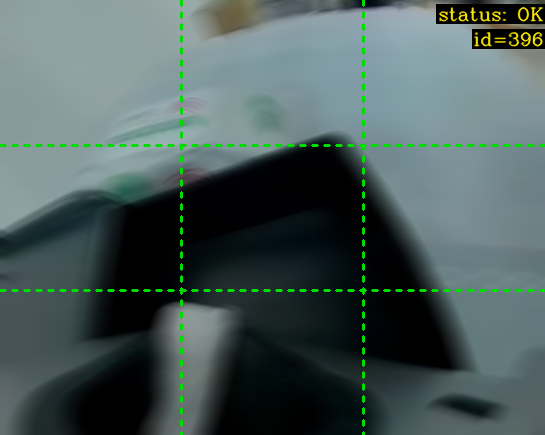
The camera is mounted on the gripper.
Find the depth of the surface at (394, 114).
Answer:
20.3 cm
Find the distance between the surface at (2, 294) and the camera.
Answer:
8.5 cm
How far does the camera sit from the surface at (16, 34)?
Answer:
23.1 cm
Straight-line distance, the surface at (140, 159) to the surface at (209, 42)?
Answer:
42.4 cm
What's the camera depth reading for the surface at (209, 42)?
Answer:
42.4 cm
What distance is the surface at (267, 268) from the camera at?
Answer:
14.3 cm
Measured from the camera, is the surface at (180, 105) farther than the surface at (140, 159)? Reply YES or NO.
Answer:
YES
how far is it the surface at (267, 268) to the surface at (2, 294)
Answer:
17.0 cm
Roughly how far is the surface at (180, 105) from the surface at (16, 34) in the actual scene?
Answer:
50.2 cm
